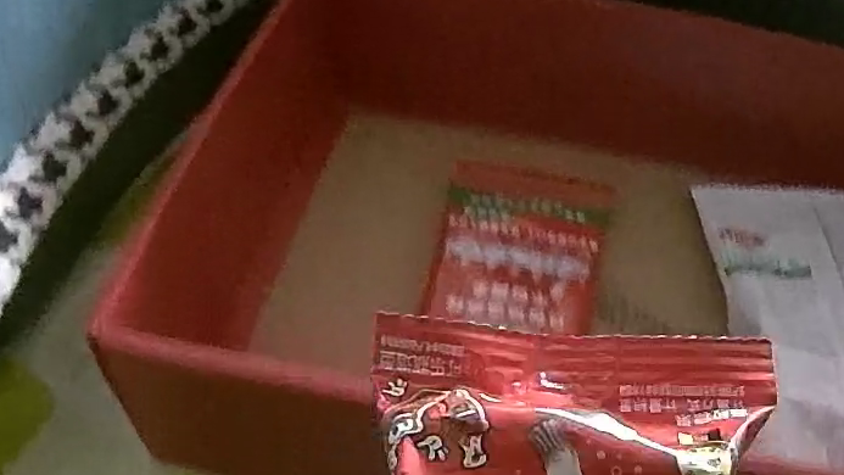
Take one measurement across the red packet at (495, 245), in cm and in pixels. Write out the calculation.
True size ≈ 5.5 cm
Opposite edges: (441, 236), (597, 264)
Size in the image = √((597 − 441)² + (264 − 236)²) = 158 px
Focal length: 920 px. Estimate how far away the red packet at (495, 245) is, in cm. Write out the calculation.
Distance from the camera = focal length × true size ÷ size in the image = 920 × 5.5 ÷ 158 = 32.0 cm
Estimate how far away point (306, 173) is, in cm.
33.0
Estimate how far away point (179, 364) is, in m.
0.21
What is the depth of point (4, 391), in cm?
26.6
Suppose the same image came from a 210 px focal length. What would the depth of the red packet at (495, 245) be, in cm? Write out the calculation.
Distance from the camera = focal length × true size ÷ size in the image = 210 × 5.5 ÷ 158 = 7.3 cm
